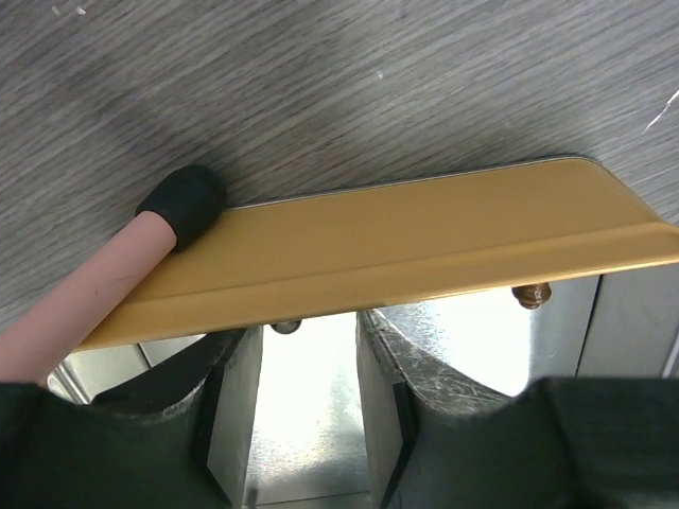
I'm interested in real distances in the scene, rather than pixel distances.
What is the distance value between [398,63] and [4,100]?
0.115m

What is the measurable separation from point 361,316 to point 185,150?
0.075 metres

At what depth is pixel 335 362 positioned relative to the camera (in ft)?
0.653

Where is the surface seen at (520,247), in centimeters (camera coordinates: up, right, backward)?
(0.2, 4.4, -11.5)

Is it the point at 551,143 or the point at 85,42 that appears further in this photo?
the point at 551,143

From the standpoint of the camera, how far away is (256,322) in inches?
4.26

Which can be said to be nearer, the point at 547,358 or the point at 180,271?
the point at 180,271

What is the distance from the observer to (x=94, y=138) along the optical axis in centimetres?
13.7

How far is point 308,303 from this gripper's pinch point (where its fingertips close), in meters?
0.040

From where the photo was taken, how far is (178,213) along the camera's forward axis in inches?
5.01

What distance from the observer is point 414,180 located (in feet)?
0.502

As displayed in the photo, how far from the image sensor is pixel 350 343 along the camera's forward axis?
0.193 metres

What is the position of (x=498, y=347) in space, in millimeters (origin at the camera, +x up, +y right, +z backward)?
(-40, 68, -202)

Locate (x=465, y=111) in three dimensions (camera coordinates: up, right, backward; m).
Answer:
(0.044, 0.038, -0.143)

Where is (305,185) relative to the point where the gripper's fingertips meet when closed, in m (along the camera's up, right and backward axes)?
(0.042, 0.000, -0.003)

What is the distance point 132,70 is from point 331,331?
0.387ft

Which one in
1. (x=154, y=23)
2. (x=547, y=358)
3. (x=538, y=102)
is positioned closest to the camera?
(x=154, y=23)

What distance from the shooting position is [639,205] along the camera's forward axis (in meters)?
0.124

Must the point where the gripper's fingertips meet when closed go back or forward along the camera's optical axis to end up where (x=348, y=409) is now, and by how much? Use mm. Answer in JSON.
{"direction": "forward", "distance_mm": 69}

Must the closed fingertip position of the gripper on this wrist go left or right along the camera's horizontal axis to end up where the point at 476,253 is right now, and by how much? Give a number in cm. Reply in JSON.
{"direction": "right", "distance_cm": 4.5}

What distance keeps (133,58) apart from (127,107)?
0.014m

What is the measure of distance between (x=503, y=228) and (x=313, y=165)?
6.2 cm

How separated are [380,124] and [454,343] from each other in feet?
0.335

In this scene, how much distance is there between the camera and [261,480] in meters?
0.243

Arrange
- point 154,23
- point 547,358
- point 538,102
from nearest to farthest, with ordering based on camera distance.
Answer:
1. point 154,23
2. point 538,102
3. point 547,358

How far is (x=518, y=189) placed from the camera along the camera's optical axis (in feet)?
0.457
